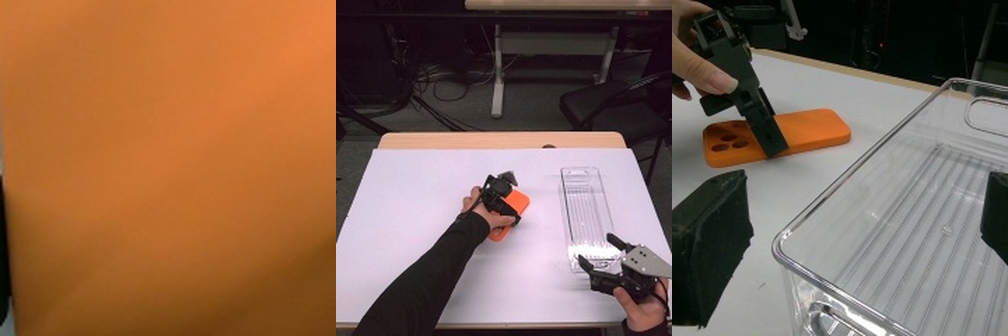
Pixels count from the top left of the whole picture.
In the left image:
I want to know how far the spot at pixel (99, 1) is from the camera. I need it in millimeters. 85 mm
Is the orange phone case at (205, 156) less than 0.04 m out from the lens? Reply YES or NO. NO
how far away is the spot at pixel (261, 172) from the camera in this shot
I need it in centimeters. 8.5 cm
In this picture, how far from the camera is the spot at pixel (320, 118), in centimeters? 8.5 cm
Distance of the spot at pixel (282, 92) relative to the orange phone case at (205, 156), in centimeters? 1.7 cm
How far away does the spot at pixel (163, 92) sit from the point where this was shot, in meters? 0.085 m
